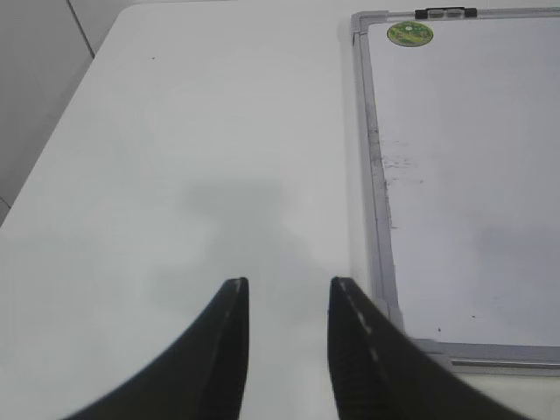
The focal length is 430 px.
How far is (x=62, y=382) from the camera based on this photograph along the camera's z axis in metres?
0.310

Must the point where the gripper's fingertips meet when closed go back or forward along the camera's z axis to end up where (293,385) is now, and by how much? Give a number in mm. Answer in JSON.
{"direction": "forward", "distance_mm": 177}

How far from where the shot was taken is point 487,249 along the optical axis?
348 millimetres

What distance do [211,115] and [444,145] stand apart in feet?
0.810

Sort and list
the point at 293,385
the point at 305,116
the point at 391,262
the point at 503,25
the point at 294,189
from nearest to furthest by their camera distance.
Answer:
the point at 293,385 < the point at 391,262 < the point at 294,189 < the point at 305,116 < the point at 503,25

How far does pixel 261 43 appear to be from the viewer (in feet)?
1.846

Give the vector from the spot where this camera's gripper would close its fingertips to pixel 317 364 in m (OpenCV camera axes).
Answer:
(0.023, 0.083, 0.184)

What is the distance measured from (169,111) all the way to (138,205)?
13.4 cm

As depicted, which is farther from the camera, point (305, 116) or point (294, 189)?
point (305, 116)

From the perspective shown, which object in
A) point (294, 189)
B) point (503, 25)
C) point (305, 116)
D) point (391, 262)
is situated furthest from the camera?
point (503, 25)

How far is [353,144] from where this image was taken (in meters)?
0.435

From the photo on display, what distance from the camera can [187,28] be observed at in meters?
0.600

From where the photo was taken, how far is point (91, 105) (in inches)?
20.04

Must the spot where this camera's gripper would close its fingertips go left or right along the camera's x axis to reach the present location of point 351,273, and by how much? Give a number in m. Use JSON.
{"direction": "right", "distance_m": 0.055}

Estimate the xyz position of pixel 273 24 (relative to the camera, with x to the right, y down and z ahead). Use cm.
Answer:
(-0.9, -23.4, 58.9)

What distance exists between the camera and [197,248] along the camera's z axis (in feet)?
1.224

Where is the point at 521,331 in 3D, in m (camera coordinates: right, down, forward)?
(0.170, 0.096, 0.306)

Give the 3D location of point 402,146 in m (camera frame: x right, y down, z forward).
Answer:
(0.121, -0.049, 0.425)

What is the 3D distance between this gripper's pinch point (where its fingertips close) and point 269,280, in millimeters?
231

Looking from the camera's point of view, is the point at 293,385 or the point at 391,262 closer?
the point at 293,385

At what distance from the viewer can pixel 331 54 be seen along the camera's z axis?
0.535 metres

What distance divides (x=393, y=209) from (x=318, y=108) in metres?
0.155

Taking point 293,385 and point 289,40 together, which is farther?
point 289,40

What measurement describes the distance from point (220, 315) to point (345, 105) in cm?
40.9

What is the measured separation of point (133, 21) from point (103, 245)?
38.4 cm

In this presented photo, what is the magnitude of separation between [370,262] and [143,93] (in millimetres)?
339

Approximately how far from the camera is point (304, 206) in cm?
39.1
